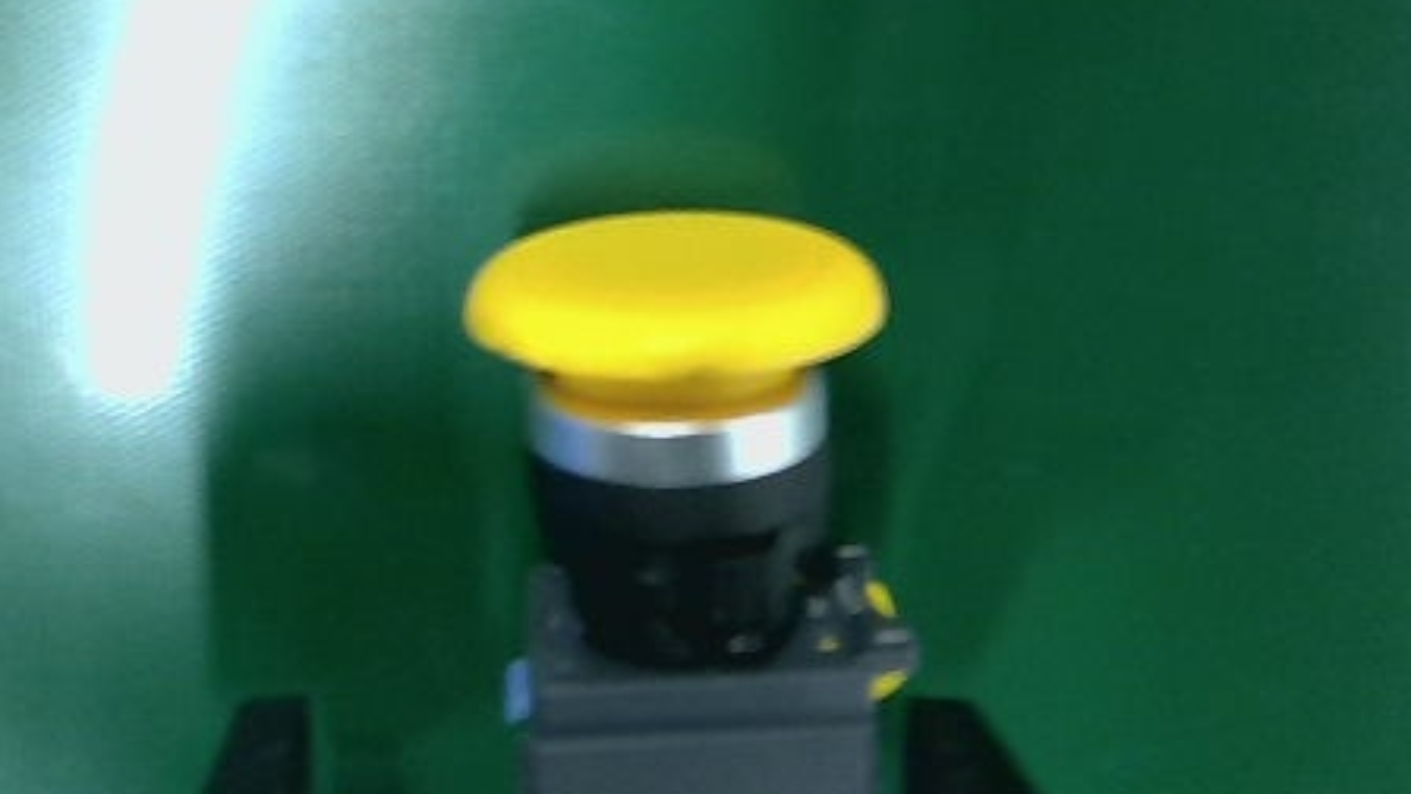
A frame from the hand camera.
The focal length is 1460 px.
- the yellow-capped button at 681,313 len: 44 millimeters.
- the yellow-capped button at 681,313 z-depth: 142 millimeters.
